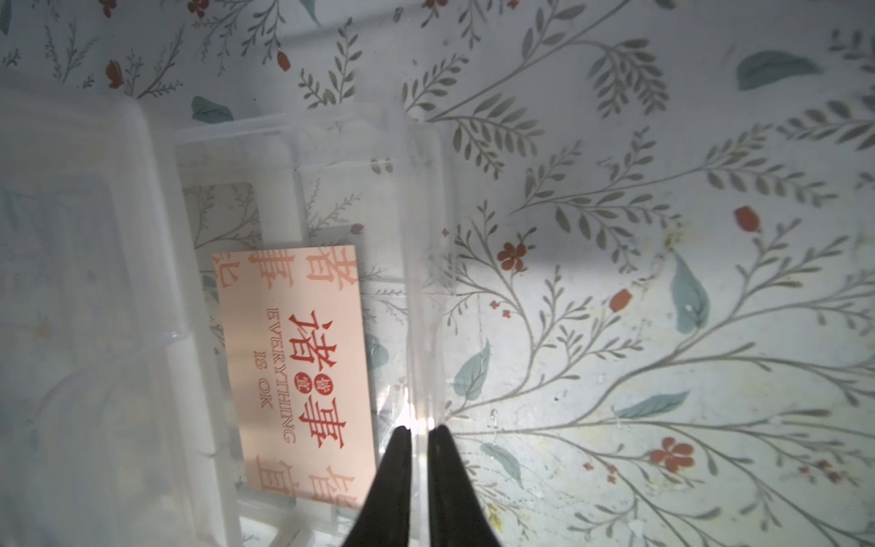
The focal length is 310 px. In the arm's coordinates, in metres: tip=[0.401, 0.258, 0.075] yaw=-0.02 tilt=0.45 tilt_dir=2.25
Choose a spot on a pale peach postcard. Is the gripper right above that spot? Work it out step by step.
Pale peach postcard: at (290, 301)
Where the gripper would land: (463, 360)
Offset right in the picture ≈ -0.095 m
Offset up in the picture ≈ 0.024 m
Picture right, in the arm's axes = (cos(yaw), sin(yaw)) = (cos(-0.02), sin(-0.02)) = (1.000, -0.020)
Picture up, in the arm's axes = (-sin(yaw), cos(yaw)) = (0.020, 1.000)
Move = offset right × picture right + offset up × picture up = -0.095 × (1.000, -0.020) + 0.024 × (0.020, 1.000) = (-0.095, 0.026) m
New position = tip + move = (0.401, 0.258) + (-0.095, 0.026) = (0.306, 0.284) m
Length of the move = √((-0.095)² + 0.026²) = 0.098 m
Lined up (within 0.02 m)? 0.098 ≥ 0.02, so no
